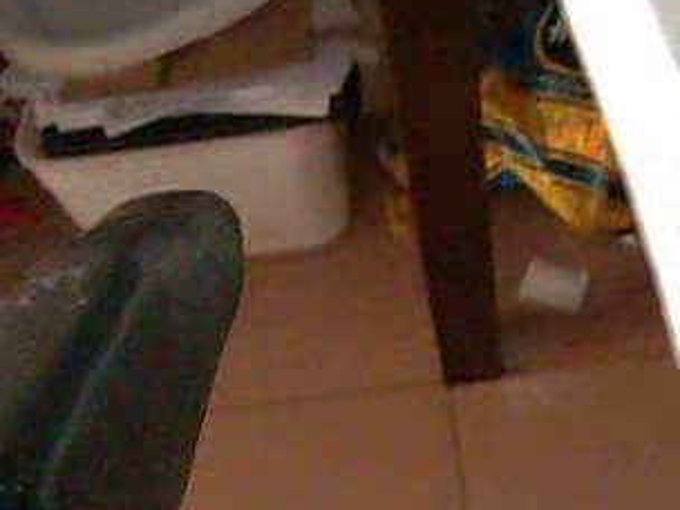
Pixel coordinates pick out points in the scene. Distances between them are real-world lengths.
the point at [419, 81] ↔ the point at [531, 148] distance:
27 cm
sensor-to-point at [229, 10] distance:
90 cm
the point at [350, 461] range from camera:
88 cm
camera range to the point at [654, 193]:
18 cm
the point at [524, 175] or the point at [320, 222] in front:
the point at [524, 175]
depth at the point at [419, 81]:
59 cm
Distance (the point at [654, 193], the point at [320, 222]):
83 cm
